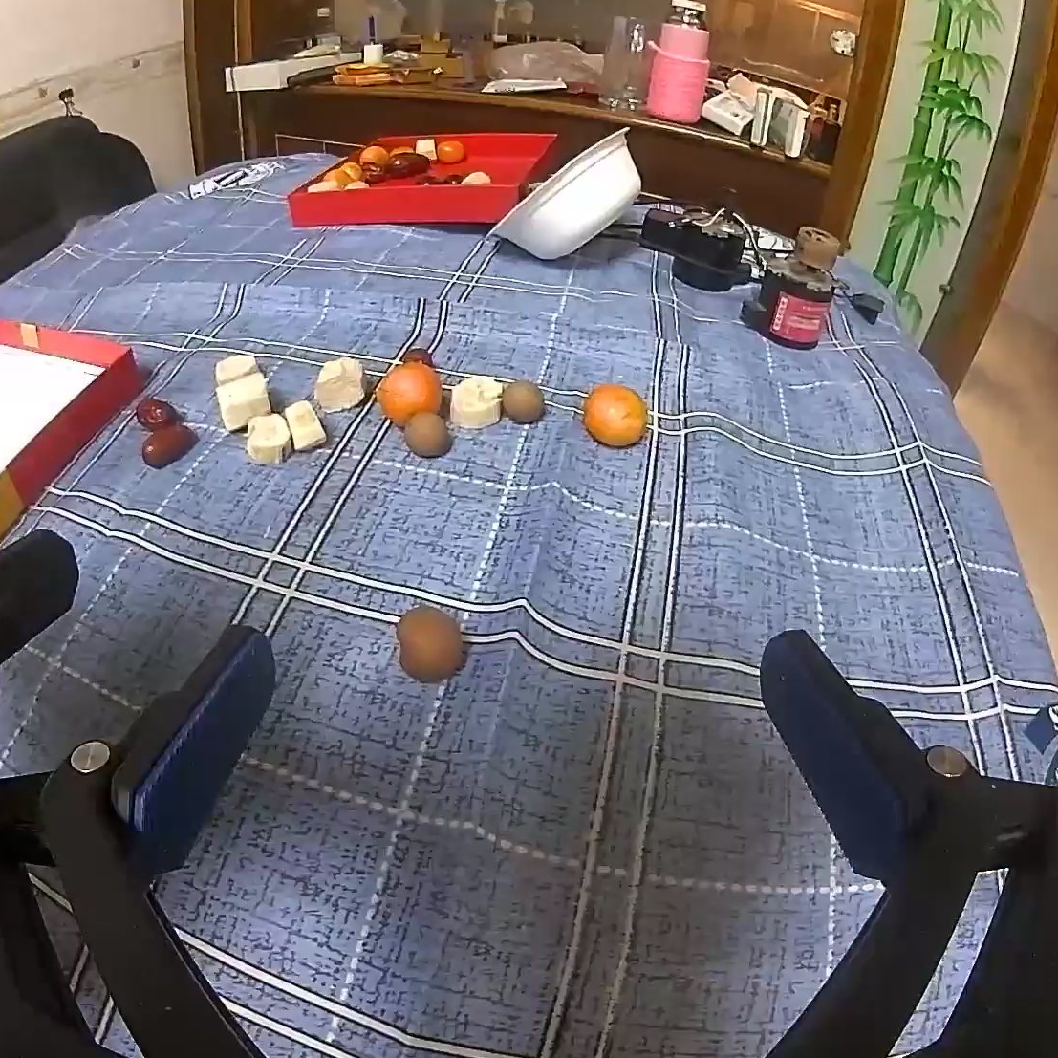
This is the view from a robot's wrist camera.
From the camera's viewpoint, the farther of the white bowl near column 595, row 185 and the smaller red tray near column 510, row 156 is the smaller red tray.
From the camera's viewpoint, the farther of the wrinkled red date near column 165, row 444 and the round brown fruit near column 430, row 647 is the wrinkled red date.
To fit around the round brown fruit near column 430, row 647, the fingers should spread 2 cm.
